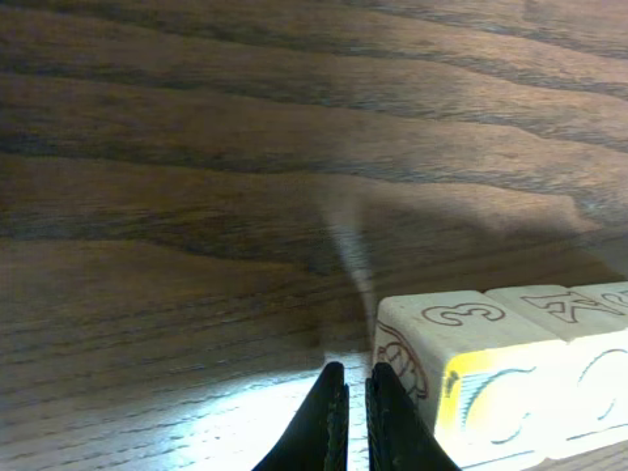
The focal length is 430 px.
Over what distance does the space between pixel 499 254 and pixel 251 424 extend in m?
0.075

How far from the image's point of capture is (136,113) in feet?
0.263

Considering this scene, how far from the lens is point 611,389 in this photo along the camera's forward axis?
3.47 inches

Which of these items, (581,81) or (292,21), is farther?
(581,81)

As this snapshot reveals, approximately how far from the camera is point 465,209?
10.4cm

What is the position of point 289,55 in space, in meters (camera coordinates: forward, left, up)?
(0.085, 0.005, 0.036)

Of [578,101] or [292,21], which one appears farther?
[578,101]

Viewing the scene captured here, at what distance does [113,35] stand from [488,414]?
0.098m

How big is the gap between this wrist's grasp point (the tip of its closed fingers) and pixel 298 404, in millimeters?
16

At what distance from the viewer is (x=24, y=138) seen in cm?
7.7

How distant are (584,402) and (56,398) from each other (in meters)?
0.109

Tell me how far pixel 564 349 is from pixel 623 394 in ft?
0.081

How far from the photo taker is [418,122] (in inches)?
3.75

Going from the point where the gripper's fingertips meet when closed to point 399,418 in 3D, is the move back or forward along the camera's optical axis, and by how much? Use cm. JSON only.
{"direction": "back", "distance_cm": 2.8}

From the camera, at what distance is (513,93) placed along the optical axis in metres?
0.100

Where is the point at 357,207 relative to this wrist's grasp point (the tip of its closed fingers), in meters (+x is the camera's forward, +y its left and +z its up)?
(0.001, -0.002, 0.040)

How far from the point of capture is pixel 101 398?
0.090 meters

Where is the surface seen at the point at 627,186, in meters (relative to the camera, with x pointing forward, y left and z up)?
(0.117, -0.093, 0.015)

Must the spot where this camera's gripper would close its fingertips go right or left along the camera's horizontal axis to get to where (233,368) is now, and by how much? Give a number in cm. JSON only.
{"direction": "left", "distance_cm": 2.6}

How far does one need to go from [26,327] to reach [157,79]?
0.052 meters

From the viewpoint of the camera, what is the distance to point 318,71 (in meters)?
0.087

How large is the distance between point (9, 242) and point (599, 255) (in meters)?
0.146

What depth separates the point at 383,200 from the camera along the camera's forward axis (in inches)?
3.83

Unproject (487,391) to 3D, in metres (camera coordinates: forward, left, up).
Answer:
(0.079, -0.033, -0.030)
